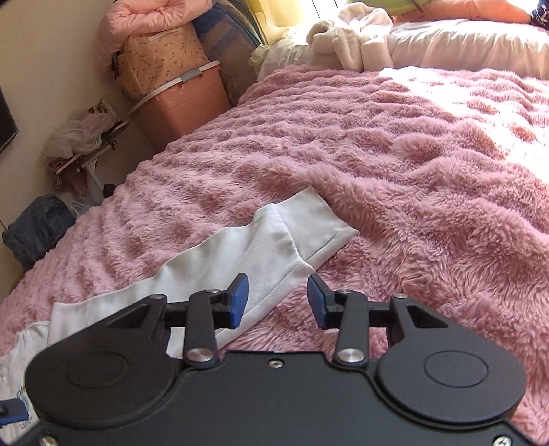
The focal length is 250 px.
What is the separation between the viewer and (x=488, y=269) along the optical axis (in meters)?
0.13

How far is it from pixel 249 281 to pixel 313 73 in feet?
2.58

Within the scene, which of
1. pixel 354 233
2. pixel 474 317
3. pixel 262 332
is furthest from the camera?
pixel 354 233

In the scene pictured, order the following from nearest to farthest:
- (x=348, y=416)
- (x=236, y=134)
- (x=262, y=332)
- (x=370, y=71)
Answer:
(x=348, y=416) → (x=262, y=332) → (x=236, y=134) → (x=370, y=71)

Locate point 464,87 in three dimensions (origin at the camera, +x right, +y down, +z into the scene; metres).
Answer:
(0.406, -0.286, 0.377)

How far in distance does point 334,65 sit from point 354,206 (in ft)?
2.52

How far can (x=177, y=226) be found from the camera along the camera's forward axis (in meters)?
0.37

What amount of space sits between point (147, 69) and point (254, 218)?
1.13 meters

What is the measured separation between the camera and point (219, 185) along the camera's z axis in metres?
0.40

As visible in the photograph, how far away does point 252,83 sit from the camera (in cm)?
116.4

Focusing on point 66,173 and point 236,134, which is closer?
point 236,134

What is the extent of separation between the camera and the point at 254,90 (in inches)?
36.33

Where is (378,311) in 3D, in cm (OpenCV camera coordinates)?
(3.9, 3.4, 8.5)

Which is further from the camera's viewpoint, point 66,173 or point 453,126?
point 66,173

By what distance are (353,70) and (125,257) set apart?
835 mm

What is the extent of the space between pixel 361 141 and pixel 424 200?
0.535 ft

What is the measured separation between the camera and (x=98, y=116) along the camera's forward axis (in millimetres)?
1039

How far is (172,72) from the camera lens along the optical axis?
1006mm

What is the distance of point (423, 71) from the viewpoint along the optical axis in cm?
50.0

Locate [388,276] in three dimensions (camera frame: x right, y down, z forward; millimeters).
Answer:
(87, 42, 179)

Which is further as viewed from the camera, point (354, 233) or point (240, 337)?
point (354, 233)

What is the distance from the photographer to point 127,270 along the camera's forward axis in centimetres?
33.8

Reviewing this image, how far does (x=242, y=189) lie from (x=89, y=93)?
1638 mm
